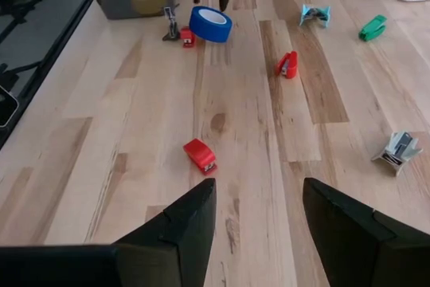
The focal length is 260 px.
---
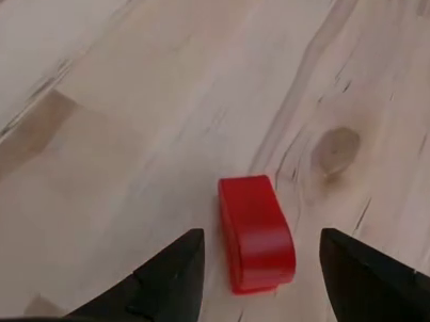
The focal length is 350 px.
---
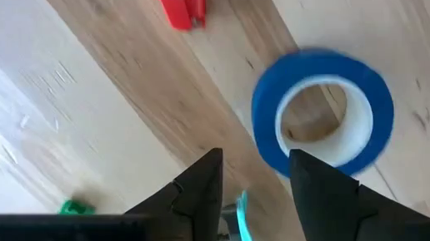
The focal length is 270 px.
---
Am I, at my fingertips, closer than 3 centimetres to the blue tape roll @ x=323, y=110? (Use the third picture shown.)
Nope
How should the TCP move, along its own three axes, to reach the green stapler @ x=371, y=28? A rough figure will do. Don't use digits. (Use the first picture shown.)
Nineteen centimetres to the right, eight centimetres up, thirty-two centimetres forward
